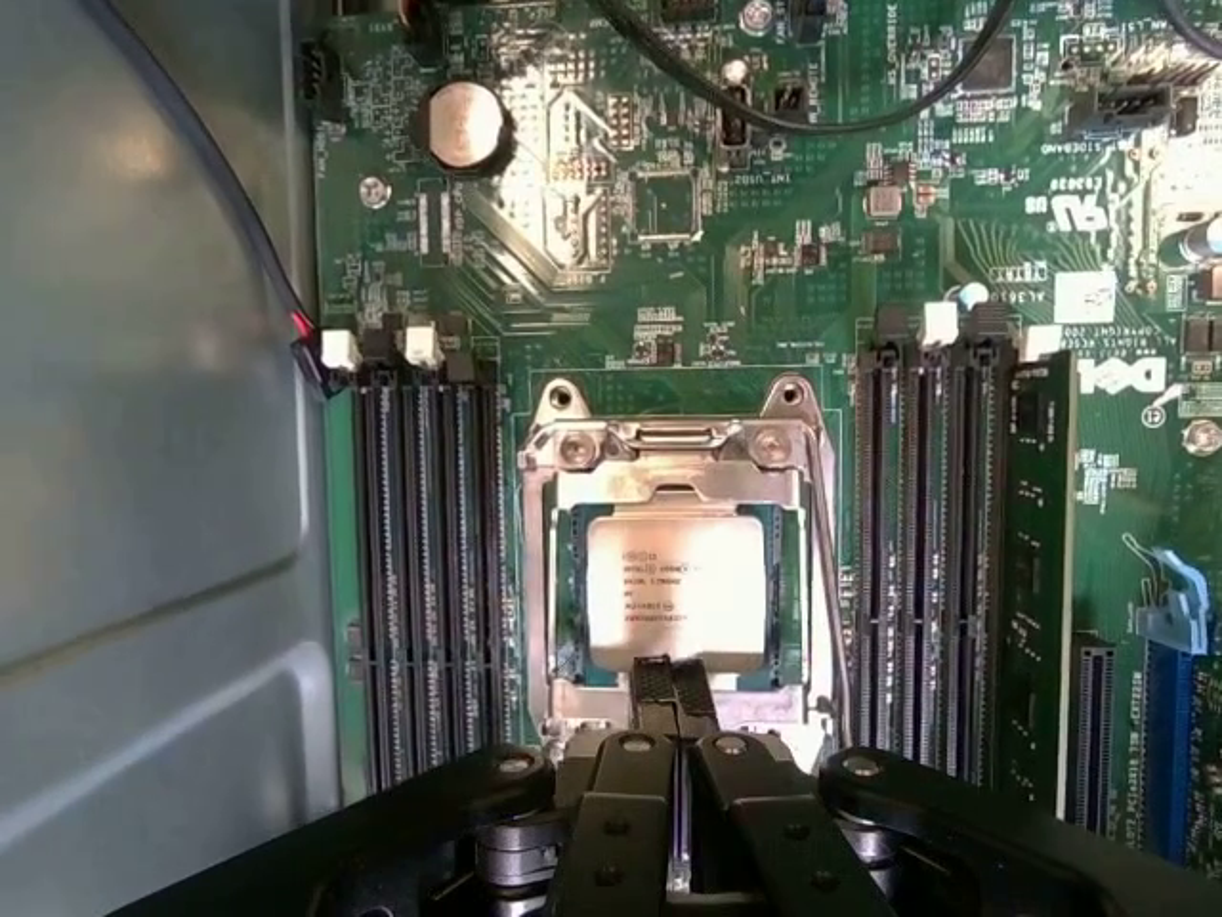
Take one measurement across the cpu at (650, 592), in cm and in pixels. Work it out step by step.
Real span ≈ 4.3 cm
Edge pixels: (585, 592), (766, 592)
Span in pixels = 766 − 585 = 181 px
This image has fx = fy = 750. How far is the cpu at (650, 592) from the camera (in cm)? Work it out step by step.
Depth = focal length × real span / span in pixels = 750 × 4.3 / 181 = 17.8 cm
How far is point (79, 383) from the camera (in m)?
0.121
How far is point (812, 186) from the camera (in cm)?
17.7
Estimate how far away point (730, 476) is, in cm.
17.8
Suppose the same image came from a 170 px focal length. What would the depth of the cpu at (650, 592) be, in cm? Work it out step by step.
Depth = focal length × real span / span in pixels = 170 × 4.3 / 181 = 4.0 cm
